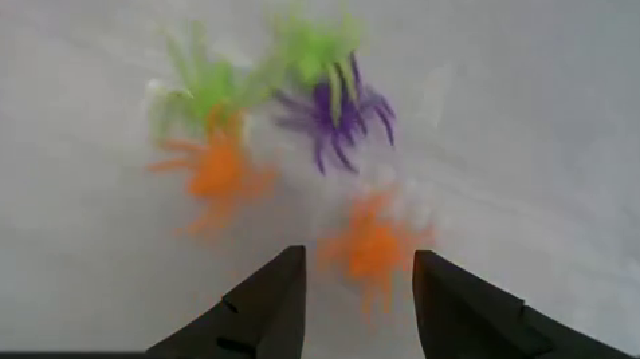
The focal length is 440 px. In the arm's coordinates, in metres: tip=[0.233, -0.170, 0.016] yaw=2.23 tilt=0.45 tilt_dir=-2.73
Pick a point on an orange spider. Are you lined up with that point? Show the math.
Orange spider: at (375, 248)
Where the gripper would land: (353, 258)
Gap right in the image ≈ 0.006 m
Gap up in the image ≈ 0.003 m
Image right, in the arm's axes = (cos(yaw), sin(yaw)) = (cos(2.23), sin(2.23)) = (-0.612, 0.790)
Image up, in the arm's axes = (-sin(yaw), cos(yaw)) = (-0.790, -0.612)
Move = gap right * image right + gap up * image up = 0.006 * (-0.612, 0.790) + 0.003 * (-0.790, -0.612) = (-0.006, 0.003) m
Target = tip + move = (0.233, -0.170) + (-0.006, 0.003) = (0.227, -0.167) m
Distance to move = sqrt((-0.006)^2 + 0.003^2) = 0.007 m
Lined up (within 0.02 m)? 0.007 < 0.02, so yes
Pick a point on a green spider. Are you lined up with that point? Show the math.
Green spider: at (318, 44)
Where the gripper would land: (353, 258)
Gap right in the image ≈ -0.011 m
Gap up in the image ≈ 0.062 m
Image right, in the arm's axes = (cos(yaw), sin(yaw)) = (cos(2.23), sin(2.23)) = (-0.612, 0.790)
Image up, in the arm's axes = (-sin(yaw), cos(yaw)) = (-0.790, -0.612)
Move = gap right * image right + gap up * image up = -0.011 * (-0.612, 0.790) + 0.062 * (-0.790, -0.612) = (-0.042, -0.047) m
Target = tip + move = (0.233, -0.170) + (-0.042, -0.047) = (0.191, -0.217) m
Distance to move = sqrt((-0.042)^2 + (-0.047)^2) = 0.063 m
Lined up (within 0.02 m)? 0.063 >= 0.02, so no
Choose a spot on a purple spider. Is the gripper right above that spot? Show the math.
Purple spider: at (309, 121)
Where the gripper would land: (353, 258)
Gap right in the image ≈ -0.014 m
Gap up in the image ≈ 0.040 m
Image right, in the arm's axes = (cos(yaw), sin(yaw)) = (cos(2.23), sin(2.23)) = (-0.612, 0.790)
Image up, in the arm's axes = (-sin(yaw), cos(yaw)) = (-0.790, -0.612)
Move = gap right * image right + gap up * image up = -0.014 * (-0.612, 0.790) + 0.040 * (-0.790, -0.612) = (-0.023, -0.036) m
Target = tip + move = (0.233, -0.170) + (-0.023, -0.036) = (0.210, -0.206) m
Distance to move = sqrt((-0.023)^2 + (-0.036)^2) = 0.043 m
Lined up (within 0.02 m)? 0.043 >= 0.02, so no
